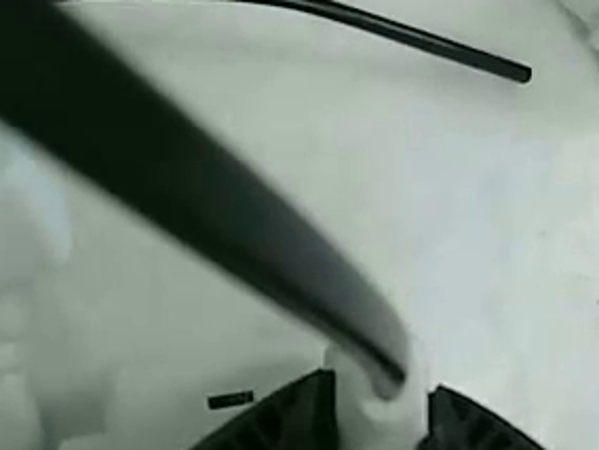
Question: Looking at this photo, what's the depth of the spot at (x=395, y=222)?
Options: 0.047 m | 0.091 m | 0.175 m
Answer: 0.175 m

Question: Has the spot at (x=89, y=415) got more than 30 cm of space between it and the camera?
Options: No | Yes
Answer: No

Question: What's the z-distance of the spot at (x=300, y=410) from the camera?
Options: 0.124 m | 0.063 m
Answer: 0.124 m

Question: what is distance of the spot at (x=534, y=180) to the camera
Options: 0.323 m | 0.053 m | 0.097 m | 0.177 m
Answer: 0.177 m

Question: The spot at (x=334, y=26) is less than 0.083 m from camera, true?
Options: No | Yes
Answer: No

